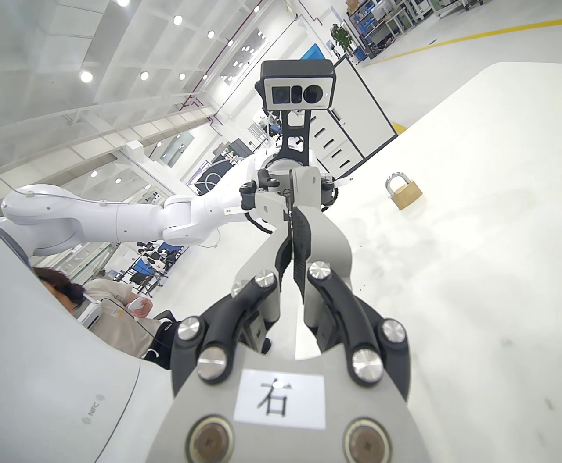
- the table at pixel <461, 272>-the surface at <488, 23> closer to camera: the table at pixel <461, 272>
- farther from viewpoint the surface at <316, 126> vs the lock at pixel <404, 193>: the surface at <316, 126>
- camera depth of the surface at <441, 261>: 0.8 feet
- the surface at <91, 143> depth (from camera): 12.3 feet
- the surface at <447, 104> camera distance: 1.5 feet
